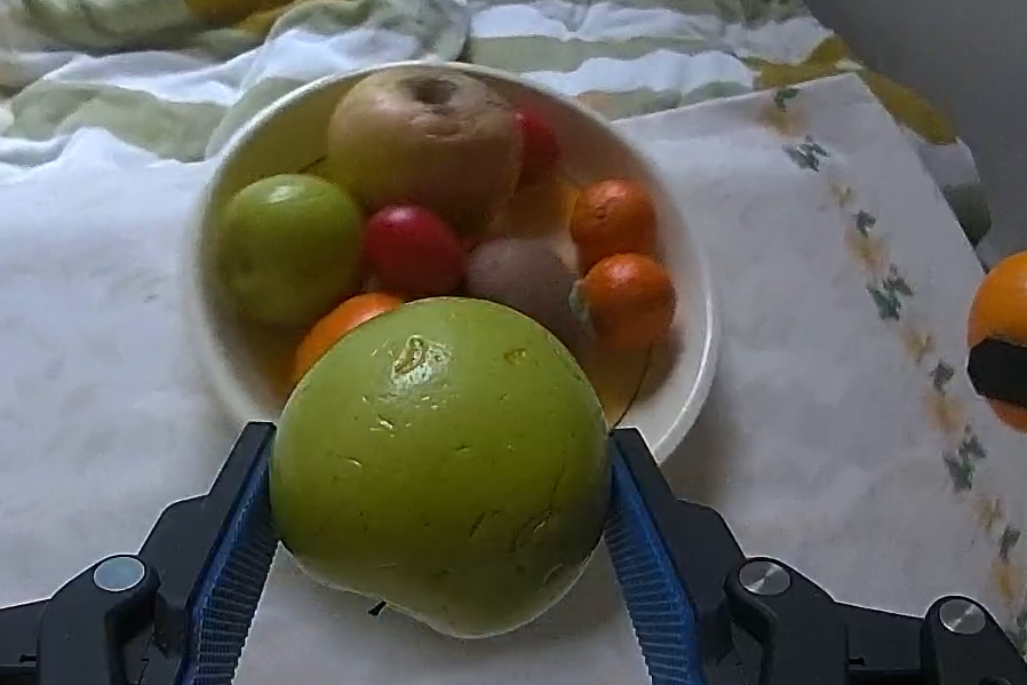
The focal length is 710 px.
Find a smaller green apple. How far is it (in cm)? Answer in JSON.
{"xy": [291, 265], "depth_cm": 22.1}
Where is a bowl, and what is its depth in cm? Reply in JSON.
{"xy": [691, 351], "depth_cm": 25.2}
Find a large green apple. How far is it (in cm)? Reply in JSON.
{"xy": [439, 466], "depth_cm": 8.5}
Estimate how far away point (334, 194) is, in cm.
23.1
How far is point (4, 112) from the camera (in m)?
0.520
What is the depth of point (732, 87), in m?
0.592
